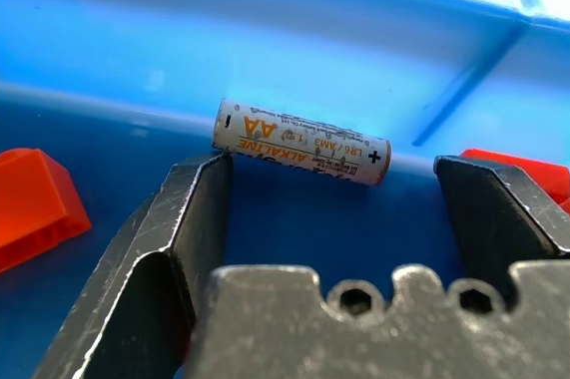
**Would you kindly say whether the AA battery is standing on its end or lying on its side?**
The battery is lying on its side.

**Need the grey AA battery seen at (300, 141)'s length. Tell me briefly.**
Approximately 0.05 meters.

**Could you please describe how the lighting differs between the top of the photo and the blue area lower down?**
Brighter at the top, darker lower down.

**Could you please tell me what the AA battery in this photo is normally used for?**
It is normally used to power small electronic devices.

